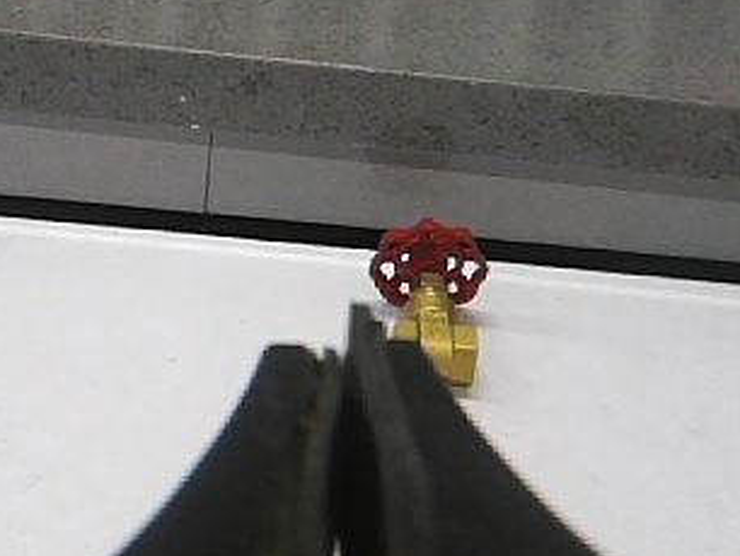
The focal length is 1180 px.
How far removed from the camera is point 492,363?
0.516 m

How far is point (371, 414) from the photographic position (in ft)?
0.353

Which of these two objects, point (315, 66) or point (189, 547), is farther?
point (315, 66)

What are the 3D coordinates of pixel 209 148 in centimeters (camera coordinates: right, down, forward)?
(-7.9, -6.3, 57.6)

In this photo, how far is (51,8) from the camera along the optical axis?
1.898 ft

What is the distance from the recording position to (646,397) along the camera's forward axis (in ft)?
1.662

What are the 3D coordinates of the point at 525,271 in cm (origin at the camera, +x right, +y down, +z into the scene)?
(7.7, -0.3, 59.5)

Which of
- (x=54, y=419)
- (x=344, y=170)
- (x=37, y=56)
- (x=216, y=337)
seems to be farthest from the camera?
(x=344, y=170)

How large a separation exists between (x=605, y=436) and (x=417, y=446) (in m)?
0.393

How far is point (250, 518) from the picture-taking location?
0.287 feet

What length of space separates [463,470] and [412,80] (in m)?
0.467

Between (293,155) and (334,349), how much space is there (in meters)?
0.114

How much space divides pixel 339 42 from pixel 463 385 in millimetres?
190

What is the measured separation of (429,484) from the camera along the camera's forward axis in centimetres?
9.2

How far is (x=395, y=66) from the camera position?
55.5 centimetres

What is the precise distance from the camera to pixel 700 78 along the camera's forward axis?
58.3 cm

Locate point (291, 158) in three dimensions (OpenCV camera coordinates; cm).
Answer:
(-3.9, -5.9, 58.1)

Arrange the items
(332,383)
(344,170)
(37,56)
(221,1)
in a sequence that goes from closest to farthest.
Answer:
(332,383) → (37,56) → (344,170) → (221,1)

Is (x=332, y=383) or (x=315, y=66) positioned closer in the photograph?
(x=332, y=383)

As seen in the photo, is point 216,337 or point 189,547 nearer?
point 189,547

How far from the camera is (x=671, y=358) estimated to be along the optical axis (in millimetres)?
535

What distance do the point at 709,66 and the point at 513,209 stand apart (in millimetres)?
126

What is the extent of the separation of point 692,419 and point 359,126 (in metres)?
0.199
